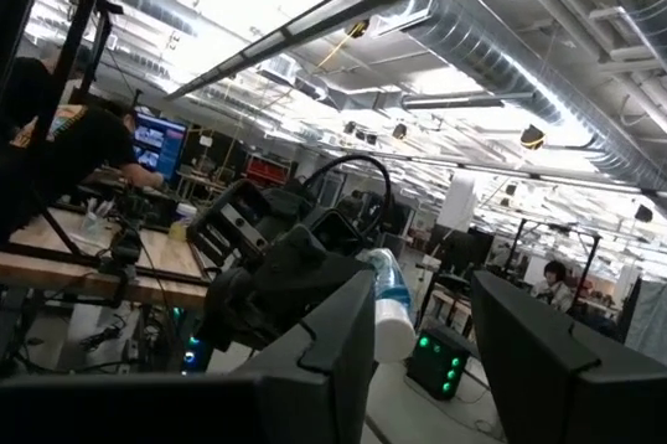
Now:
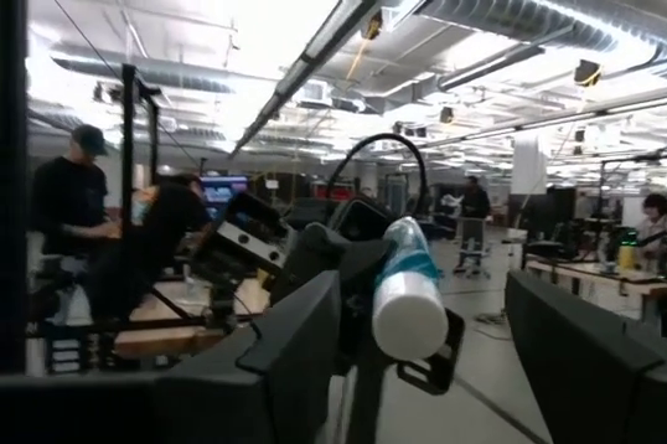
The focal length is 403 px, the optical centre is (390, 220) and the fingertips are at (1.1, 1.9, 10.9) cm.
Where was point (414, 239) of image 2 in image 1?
[395, 274]
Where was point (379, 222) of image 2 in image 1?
[347, 235]
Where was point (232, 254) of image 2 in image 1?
[222, 231]
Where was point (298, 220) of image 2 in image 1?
[277, 210]
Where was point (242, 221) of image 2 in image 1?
[241, 207]
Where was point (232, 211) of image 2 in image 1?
[235, 196]
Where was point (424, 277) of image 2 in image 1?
[402, 305]
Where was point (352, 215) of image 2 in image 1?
[325, 222]
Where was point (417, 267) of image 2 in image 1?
[398, 297]
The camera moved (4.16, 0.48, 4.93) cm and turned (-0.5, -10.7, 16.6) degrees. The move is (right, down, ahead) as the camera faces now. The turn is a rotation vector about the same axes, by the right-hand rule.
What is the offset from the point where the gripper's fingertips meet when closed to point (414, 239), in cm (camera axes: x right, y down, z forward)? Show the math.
In image 1: (395, 274)
Lens distortion: small
With the camera's turn undone = (395, 274) rotated by (0.5, 10.7, -16.6) degrees = (485, 257)
Parallax in x = 485 - 414 = 71 px
Pixels from centre = 485 - 390 = 95 px
Depth = (focal length · move right - pixels from centre · move ahead) / parallax = (403 · 4.16 - 95 · 4.93) / 71 = (1676.48 - 468.35) / 71 = 1208.13 / 71 = 17.0 cm
Right of the camera = (x - centre x) · depth / focal length = (414 - 390) · 17.0 / 403 = 1.0 cm
Down from the camera = (y - centre y) · depth / focal length = (239 - 220) · 17.0 / 403 = 0.8 cm
Offset = (right, down, depth) - fingertips = (1.0, 0.8, 17.0) - (1.1, 1.9, 10.9) = (-0.1, -1.1, 6.1) cm
Between the fingers? no
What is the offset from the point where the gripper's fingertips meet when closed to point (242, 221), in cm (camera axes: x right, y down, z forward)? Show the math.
In image 1: (241, 207)
Lens distortion: small
With the camera's turn undone = (241, 207) rotated by (0.5, 10.7, -16.6) degrees = (323, 235)
Parallax in x = 323 - 242 = 81 px
Pixels from centre = 323 - 390 = -67 px
Depth = (focal length · move right - pixels from centre · move ahead) / parallax = (403 · 4.16 - (-67) · 4.93) / 81 = (1676.48 - (-330.31)) / 81 = 2006.79 / 81 = 24.8 cm
Right of the camera = (x - centre x) · depth / focal length = (242 - 390) · 24.8 / 403 = -9.1 cm
Down from the camera = (y - centre y) · depth / focal length = (221 - 220) · 24.8 / 403 = 0.1 cm
Offset = (right, down, depth) - fingertips = (-9.1, 0.1, 24.8) - (1.1, 1.9, 10.9) = (-10.2, -1.8, 13.9) cm
Between the fingers? no
